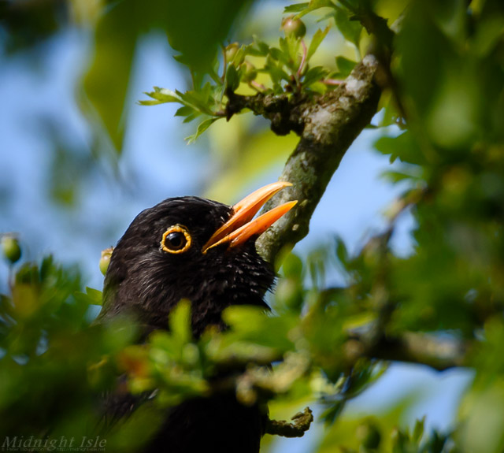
How much distance separates the camera from the green leaf at pixel (402, 148)?
Options: 6.4 in | 1.5 in | 3.1 in | 13.2 in
13.2 in
